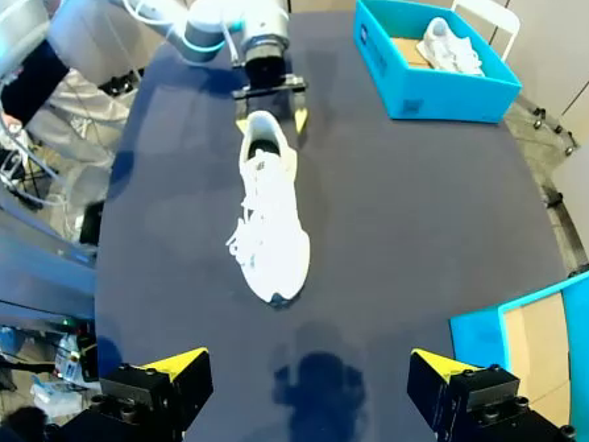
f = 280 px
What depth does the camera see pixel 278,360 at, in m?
Roughly 0.376 metres from the viewpoint.
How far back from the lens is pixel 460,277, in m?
0.400 metres.
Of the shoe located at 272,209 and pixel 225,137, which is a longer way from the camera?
Pixel 225,137.
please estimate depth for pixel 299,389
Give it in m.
Approximately 0.356 metres.
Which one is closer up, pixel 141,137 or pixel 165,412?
Pixel 165,412 is in front.
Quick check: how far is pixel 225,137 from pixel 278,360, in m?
I'd say 0.434 metres.
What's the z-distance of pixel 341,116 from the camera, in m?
Around 0.548 metres.
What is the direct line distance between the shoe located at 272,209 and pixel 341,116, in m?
Somewhere around 0.294 metres.
